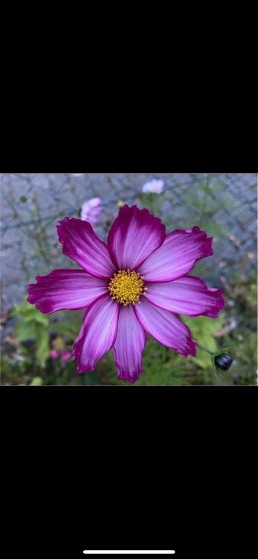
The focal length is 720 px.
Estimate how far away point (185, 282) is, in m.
0.28
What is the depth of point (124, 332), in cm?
28.4
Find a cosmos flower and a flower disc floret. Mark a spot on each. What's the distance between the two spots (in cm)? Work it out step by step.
Cosmos flower: pixel (129, 289), depth ≈ 28.5 cm
Flower disc floret: pixel (126, 287), depth ≈ 28.5 cm
Difference across the image ≈ 0.1 cm
Depth difference = 28.5 - 28.5 = 0.0 cm
Straight-line distance = √(difference across the image² + depth difference²) = √(0.1² + 0.0²) = 0.1 cm
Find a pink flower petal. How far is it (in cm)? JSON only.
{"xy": [96, 333], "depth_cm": 27.6}
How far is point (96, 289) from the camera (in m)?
0.28
